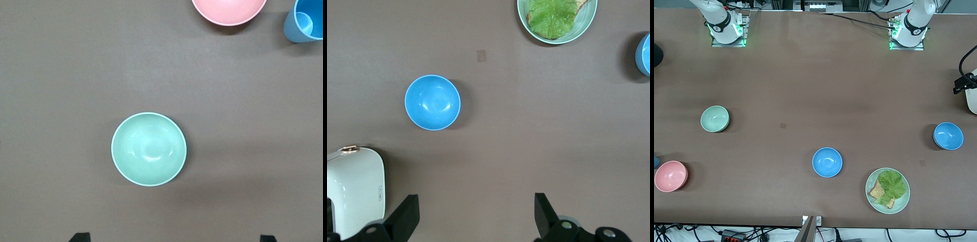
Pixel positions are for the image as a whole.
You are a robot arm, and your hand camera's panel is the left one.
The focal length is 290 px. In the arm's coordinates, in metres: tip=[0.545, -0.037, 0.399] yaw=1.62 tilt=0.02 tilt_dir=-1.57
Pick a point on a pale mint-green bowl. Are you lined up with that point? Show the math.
Pale mint-green bowl: at (149, 148)
Where the gripper would land: (193, 143)
Gap right in the picture ≈ -0.085 m
Gap up in the picture ≈ -0.008 m
Picture right, in the arm's axes = (cos(yaw), sin(yaw)) = (cos(1.62), sin(1.62)) = (-0.049, 0.999)
Picture up, in the arm's axes = (-sin(yaw), cos(yaw)) = (-0.999, -0.049)
Move = gap right · picture right + gap up · picture up = -0.085 · (-0.049, 0.999) + (-0.008) · (-0.999, -0.049) = (0.012, -0.085) m
New position = tip + move = (0.545, -0.037) + (0.012, -0.085) = (0.557, -0.122) m
Distance to move = √(0.012² + (-0.085)²) = 0.086 m
Lined up (within 0.02 m)? 0.086 ≥ 0.02, so no
